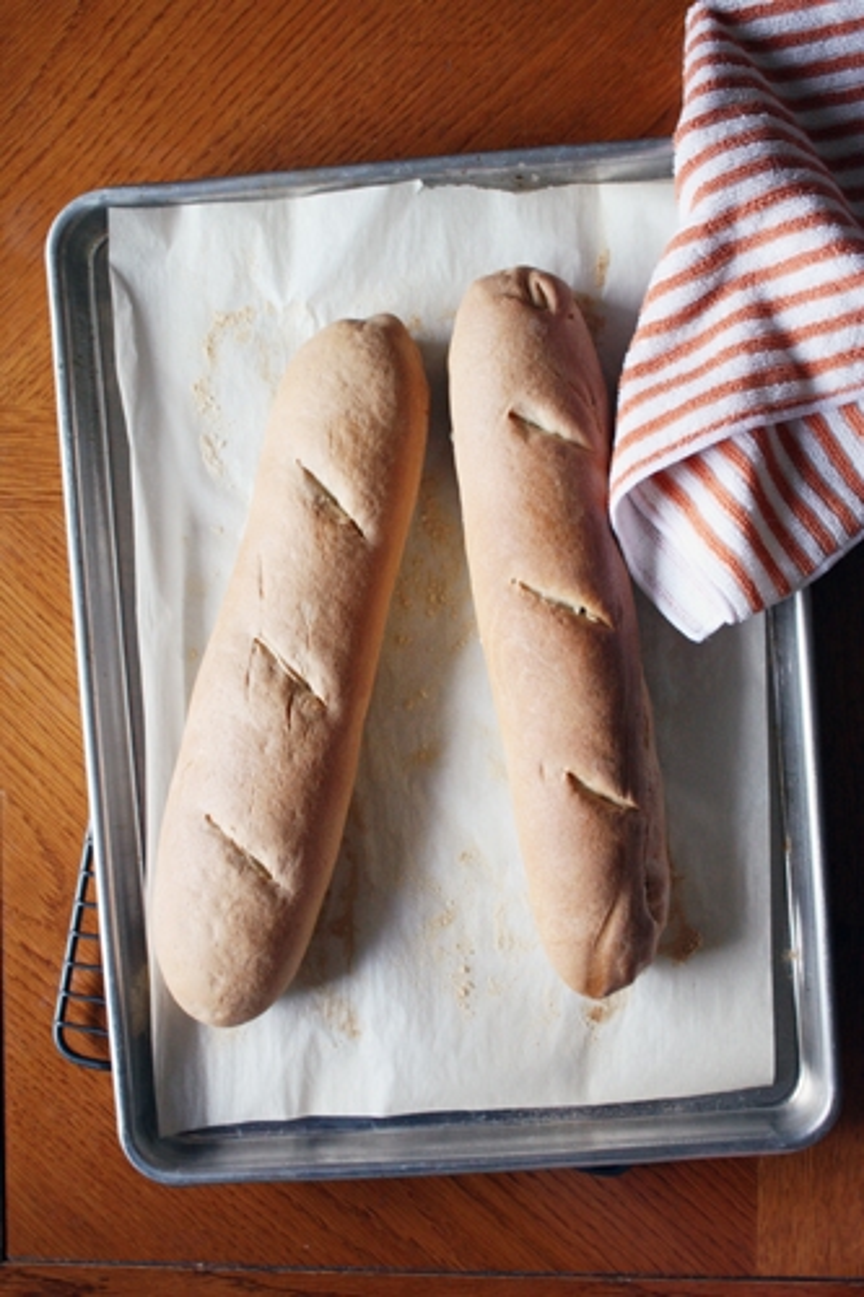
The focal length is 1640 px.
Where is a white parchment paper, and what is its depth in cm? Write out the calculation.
Position in the image: (429, 727)
Edge pixels: (297, 198), (538, 1101)
Apparent size = sqrt((538 - 297)^2 + (1101 - 198)^2) = 935 px
Actual size: about 43.2 cm
Depth = focal length * actual size / apparent size = 1640 * 43.2 / 935 = 75.8 cm
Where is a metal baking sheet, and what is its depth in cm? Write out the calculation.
Position in the image: (118, 779)
Edge pixels: (71, 211), (608, 1160)
Apparent size = sqrt((608 - 71)^2 + (1160 - 211)^2) = 1090 px
Actual size: about 50.3 cm
Depth = focal length * actual size / apparent size = 1640 * 50.3 / 1090 = 75.7 cm
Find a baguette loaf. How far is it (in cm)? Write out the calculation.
Position in the image: (559, 626)
Edge pixels: (507, 273), (611, 989)
Apparent size = sqrt((611 - 507)^2 + (989 - 273)^2) = 724 px
Actual size: about 31.9 cm
Depth = focal length * actual size / apparent size = 1640 * 31.9 / 724 = 72.3 cm
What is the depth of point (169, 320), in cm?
77.0
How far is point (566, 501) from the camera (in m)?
0.72
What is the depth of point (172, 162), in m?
0.78
